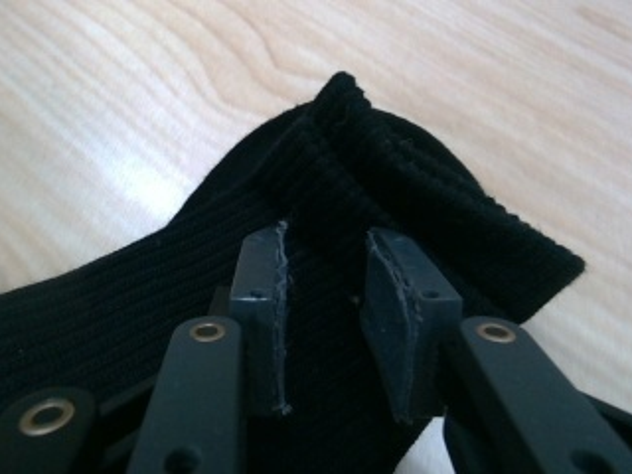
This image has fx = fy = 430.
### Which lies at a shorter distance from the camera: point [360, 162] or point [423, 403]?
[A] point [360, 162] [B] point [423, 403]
B

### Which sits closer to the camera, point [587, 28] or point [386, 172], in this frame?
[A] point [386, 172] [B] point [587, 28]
A

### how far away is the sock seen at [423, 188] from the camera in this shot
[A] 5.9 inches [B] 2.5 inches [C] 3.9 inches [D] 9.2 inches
C

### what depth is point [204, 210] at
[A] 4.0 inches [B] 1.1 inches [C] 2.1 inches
A

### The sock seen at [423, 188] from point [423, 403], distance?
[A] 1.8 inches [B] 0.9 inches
A

